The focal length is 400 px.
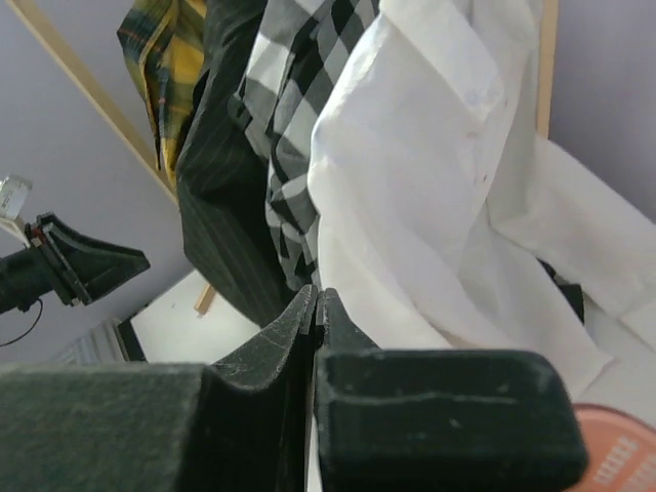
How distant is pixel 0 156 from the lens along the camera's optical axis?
63.5 centimetres

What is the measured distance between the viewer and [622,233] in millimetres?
525

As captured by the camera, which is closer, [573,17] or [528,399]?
[528,399]

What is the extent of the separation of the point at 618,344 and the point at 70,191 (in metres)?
0.897

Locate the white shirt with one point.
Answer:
(431, 185)

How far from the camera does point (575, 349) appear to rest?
51.7 cm

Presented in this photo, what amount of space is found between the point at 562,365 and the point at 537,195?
8.74 inches

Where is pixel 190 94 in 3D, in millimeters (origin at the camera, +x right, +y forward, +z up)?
(-149, 410, 152)

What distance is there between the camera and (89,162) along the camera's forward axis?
2.336 feet

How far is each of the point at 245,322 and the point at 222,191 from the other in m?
0.430

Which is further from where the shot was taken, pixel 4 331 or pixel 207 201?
pixel 4 331

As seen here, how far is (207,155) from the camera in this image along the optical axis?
0.353m

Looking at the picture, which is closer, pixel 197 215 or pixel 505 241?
pixel 197 215

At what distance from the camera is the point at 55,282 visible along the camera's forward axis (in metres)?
0.426

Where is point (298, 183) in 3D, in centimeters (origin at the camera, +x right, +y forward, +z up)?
(-2.9, 32.1, 4.7)

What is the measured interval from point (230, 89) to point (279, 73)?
5.9 centimetres

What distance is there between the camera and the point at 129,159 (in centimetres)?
75.0

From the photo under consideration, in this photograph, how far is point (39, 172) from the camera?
675 millimetres
